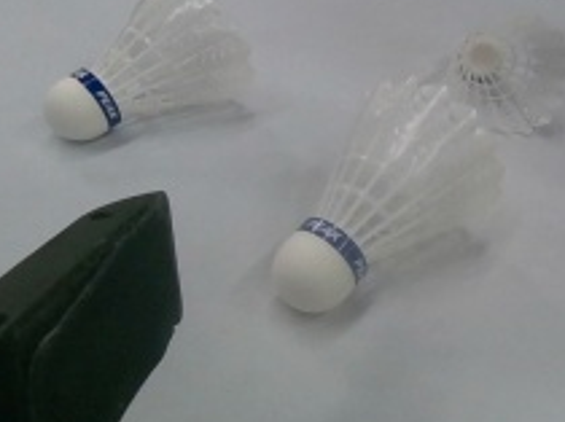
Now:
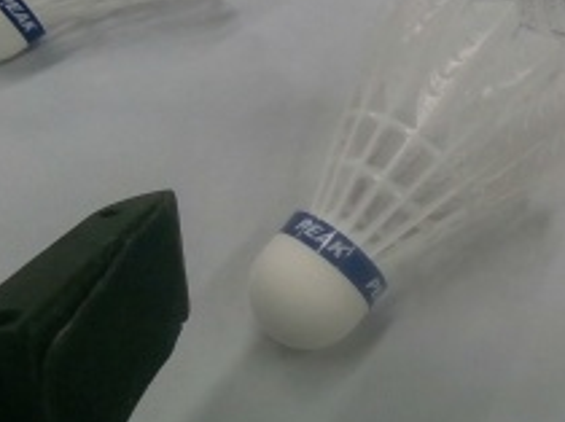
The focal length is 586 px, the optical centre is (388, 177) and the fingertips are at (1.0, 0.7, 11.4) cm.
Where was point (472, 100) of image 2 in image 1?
[422, 144]
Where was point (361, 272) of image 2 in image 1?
[352, 253]
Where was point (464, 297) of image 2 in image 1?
[425, 291]
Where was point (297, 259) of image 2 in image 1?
[308, 243]
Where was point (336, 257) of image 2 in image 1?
[334, 242]
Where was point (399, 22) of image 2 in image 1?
[373, 102]
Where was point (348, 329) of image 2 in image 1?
[343, 295]
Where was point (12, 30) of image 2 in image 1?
[101, 118]
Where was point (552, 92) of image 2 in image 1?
[473, 140]
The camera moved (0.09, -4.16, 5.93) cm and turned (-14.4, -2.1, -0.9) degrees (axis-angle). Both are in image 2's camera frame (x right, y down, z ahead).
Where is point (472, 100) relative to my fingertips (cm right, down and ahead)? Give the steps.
Same point in image 1: (422, 144)
Lens distortion: small
With the camera's turn undone = (422, 144) rotated by (14.4, 2.1, 0.9) degrees = (448, -9)
Disparity in y = -9 - 100 = -109 px
Pixels from centre = -9 - 177 = -186 px
Depth = (focal length * move down - pixels from centre * move ahead) / disparity = (586 * (-4.16) - (-186) * 5.93) / (-109) = (-2437.76 - (-1102.98)) / (-109) = -1334.78 / (-109) = 12.2 cm
Right of the camera = (x - centre x) * depth / focal length = (472 - 388) * 12.2 / 586 = 1.7 cm
Down from the camera = (y - centre y) * depth / focal length = (100 - 177) * 12.2 / 586 = -1.6 cm
From the fingertips = (right, down, depth) - fingertips = (1.7, -1.6, 12.2) - (1.0, 0.7, 11.4) = (0.7, -2.3, 0.8) cm
Between the fingers? no
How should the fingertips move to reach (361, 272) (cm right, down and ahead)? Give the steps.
Same point in image 1: (352, 253)
Lens distortion: small
With the camera's turn undone = (352, 253) rotated by (14.4, 2.1, 0.9) degrees = (374, 105)
Disparity in y = 105 - 272 = -167 px
Pixels from centre = 105 - 177 = -72 px
Depth = (focal length * move down - pixels from centre * move ahead) / disparity = (586 * (-4.16) - (-72) * 5.93) / (-167) = (-2437.76 - (-426.96)) / (-167) = -2010.8 / (-167) = 12.0 cm
Right of the camera = (x - centre x) * depth / focal length = (361 - 388) * 12.0 / 586 = -0.6 cm
Down from the camera = (y - centre y) * depth / focal length = (272 - 177) * 12.0 / 586 = 1.9 cm
From the fingertips = (right, down, depth) - fingertips = (-0.6, 1.9, 12.0) - (1.0, 0.7, 11.4) = (-1.6, 1.2, 0.6) cm
Between the fingers? maybe
